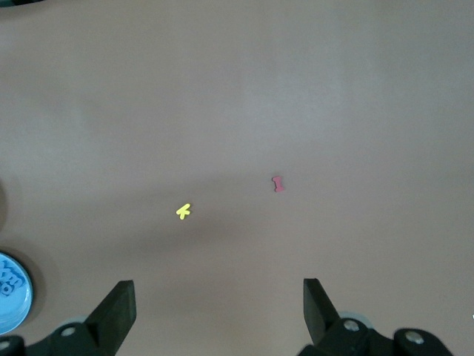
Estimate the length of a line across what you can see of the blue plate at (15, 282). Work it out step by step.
Physical size ≈ 15.8 cm
Edges: (16, 260), (16, 328)
Size in pixels = 328 - 260 = 68 px
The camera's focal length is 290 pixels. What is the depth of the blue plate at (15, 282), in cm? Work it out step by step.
Distance = focal length · physical size / size in pixels = 290 · 15.8 / 68 = 67.4 cm
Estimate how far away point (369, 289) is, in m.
0.631
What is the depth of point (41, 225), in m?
0.631
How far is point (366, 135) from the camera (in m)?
0.589
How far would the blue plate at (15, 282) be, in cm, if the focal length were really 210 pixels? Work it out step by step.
Distance = focal length · physical size / size in pixels = 210 · 15.8 / 68 = 48.8 cm
